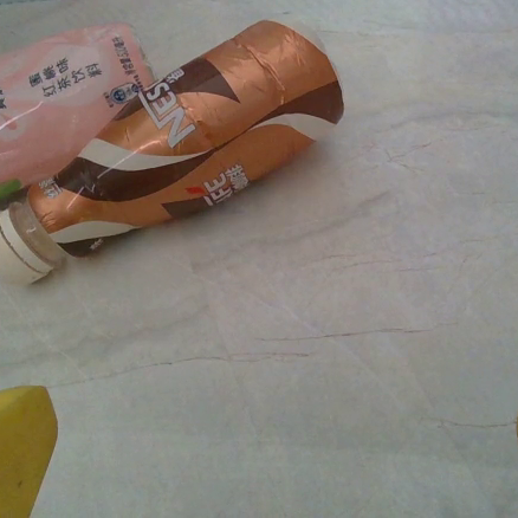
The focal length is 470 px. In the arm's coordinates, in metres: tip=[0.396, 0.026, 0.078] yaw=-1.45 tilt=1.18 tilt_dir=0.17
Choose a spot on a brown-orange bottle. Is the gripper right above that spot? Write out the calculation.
Brown-orange bottle: at (202, 146)
Spot straight below the gripper: (312, 488)
Offset right in the picture ≈ -0.035 m
Offset up in the picture ≈ 0.115 m
Picture right, in the arm's axes = (cos(yaw), sin(yaw)) = (cos(-1.45), sin(-1.45)) = (0.121, -0.993)
Picture up, in the arm's axes = (-sin(yaw), cos(yaw)) = (0.993, 0.121)
Move = offset right × picture right + offset up × picture up = -0.035 × (0.121, -0.993) + 0.115 × (0.993, 0.121) = (0.110, 0.049) m
New position = tip + move = (0.396, 0.026) + (0.110, 0.049) = (0.506, 0.075) m
Distance to move = √(0.110² + 0.049²) = 0.120 m
Lined up (within 0.02 m)? 0.120 ≥ 0.02, so no
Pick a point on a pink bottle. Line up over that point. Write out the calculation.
Pink bottle: at (1, 116)
Spot straight below the gripper: (312, 488)
Offset right in the picture ≈ -0.129 m
Offset up in the picture ≈ 0.143 m
Picture right, in the arm's axes = (cos(yaw), sin(yaw)) = (cos(-1.45), sin(-1.45)) = (0.121, -0.993)
Picture up, in the arm's axes = (-sin(yaw), cos(yaw)) = (0.993, 0.121)
Move = offset right × picture right + offset up × picture up = -0.129 × (0.121, -0.993) + 0.143 × (0.993, 0.121) = (0.126, 0.145) m
New position = tip + move = (0.396, 0.026) + (0.126, 0.145) = (0.522, 0.171) m
Distance to move = √(0.126² + 0.145²) = 0.192 m
Lined up before moving (within 0.02 m)? 0.192 ≥ 0.02, so no
